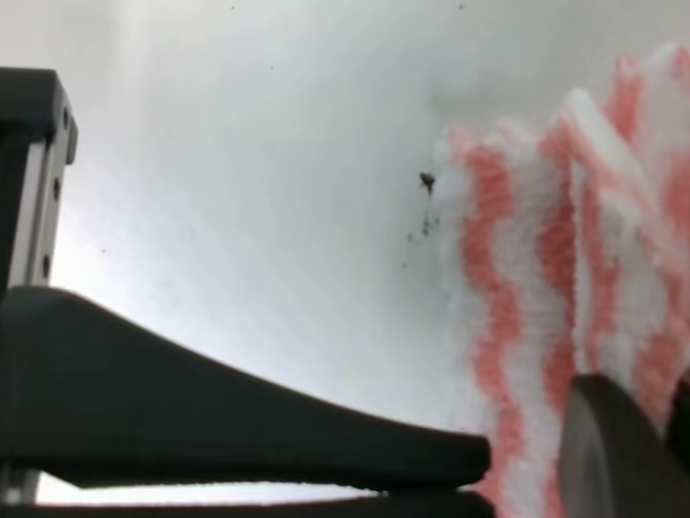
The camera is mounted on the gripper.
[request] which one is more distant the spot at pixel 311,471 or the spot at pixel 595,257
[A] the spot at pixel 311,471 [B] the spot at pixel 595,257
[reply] [B]
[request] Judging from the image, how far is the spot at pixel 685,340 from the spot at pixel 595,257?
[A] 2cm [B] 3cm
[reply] [A]
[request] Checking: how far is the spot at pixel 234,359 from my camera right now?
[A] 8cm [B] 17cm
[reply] [B]
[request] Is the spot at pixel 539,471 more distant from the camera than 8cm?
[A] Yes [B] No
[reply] [A]
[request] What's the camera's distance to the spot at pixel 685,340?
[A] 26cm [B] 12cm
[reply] [B]
